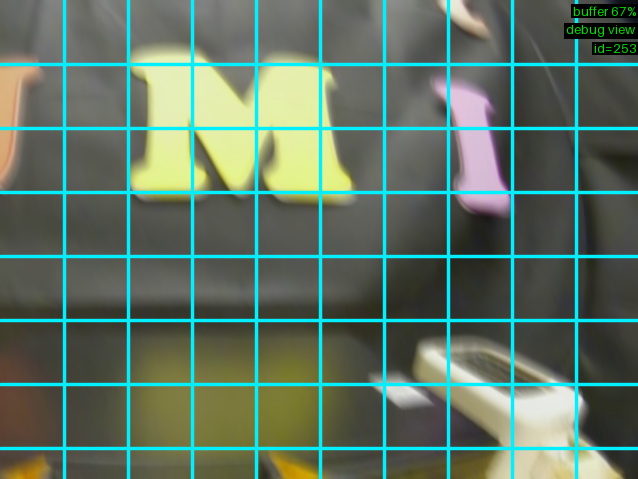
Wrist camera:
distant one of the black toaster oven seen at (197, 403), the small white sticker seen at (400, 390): The small white sticker.
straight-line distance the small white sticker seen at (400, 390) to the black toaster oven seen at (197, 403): 139 mm.
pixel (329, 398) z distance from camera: 237 mm.
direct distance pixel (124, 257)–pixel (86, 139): 223 mm.
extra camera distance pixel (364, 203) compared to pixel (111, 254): 159 mm.
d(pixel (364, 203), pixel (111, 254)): 406 mm.
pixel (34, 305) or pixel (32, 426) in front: Pixel (32, 426).
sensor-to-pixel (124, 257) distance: 520 mm.
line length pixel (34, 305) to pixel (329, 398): 455 mm.
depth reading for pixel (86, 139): 526 mm.
